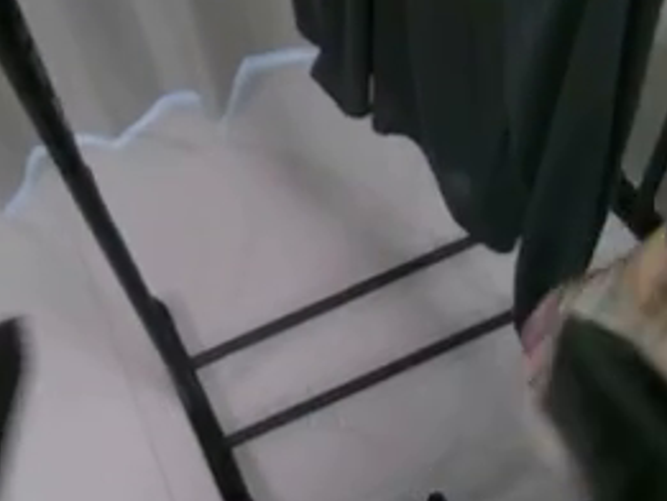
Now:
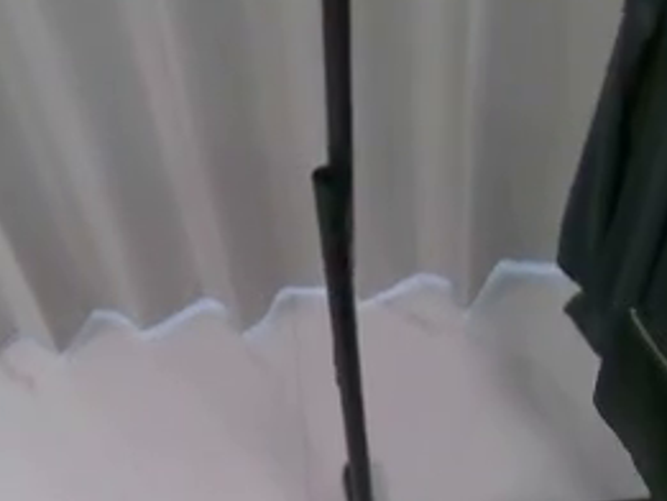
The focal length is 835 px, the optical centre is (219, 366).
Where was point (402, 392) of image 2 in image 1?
[180, 220]
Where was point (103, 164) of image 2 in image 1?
out of view
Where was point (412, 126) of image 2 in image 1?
out of view
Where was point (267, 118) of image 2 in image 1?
out of view
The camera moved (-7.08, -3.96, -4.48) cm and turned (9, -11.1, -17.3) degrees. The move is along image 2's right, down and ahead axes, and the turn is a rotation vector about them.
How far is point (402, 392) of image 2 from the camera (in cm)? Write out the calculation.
Same point in image 1: (180, 220)
Lens distortion: small
Corrected for the turn = (180, 220) rotated by (-9, 11.1, 17.3) degrees = (366, 369)
Disparity in x = 366 - 402 = -36 px
Pixels from centre = 366 - 219 = 147 px
Depth = (focal length · move right - pixels from centre · move ahead) / disparity = (835 · (-7.08) - 147 · (-4.48)) / (-36) = (-5911.8 - (-658.56)) / (-36) = -5253.24 / (-36) = 145.9 cm
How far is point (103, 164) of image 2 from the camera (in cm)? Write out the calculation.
Same point in image 1: out of view, so can't triangulate
Depth by eye ≈ 135.1 cm
